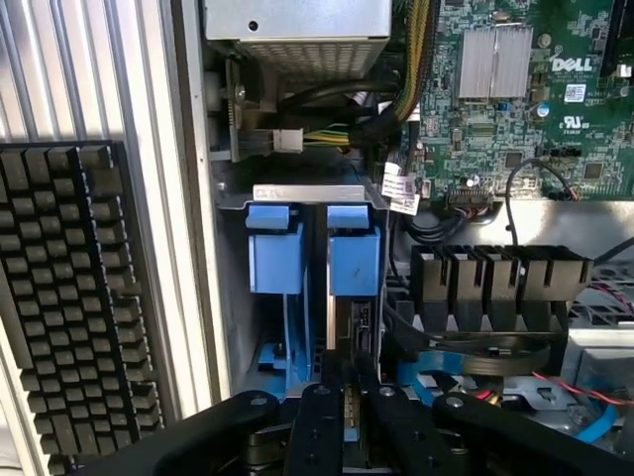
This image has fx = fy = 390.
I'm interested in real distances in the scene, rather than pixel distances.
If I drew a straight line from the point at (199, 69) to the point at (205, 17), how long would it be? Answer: 0.018 m
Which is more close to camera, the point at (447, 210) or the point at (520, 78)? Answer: the point at (520, 78)
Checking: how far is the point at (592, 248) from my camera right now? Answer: 0.313 m
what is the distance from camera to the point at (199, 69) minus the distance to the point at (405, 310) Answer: -0.104 m
